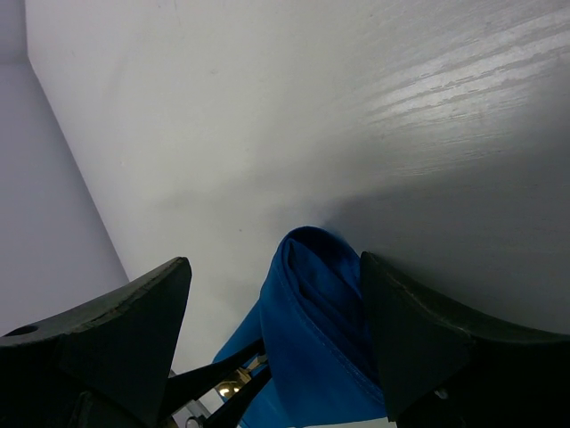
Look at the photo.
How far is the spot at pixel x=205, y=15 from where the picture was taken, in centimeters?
~17.5 centimeters

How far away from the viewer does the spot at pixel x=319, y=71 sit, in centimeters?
~13.2 centimeters

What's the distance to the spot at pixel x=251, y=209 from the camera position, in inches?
~8.3 inches

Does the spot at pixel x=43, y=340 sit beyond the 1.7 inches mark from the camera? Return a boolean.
True

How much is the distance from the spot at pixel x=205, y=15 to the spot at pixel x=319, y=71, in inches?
~3.3 inches

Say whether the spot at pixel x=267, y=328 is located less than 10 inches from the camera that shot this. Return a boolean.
True

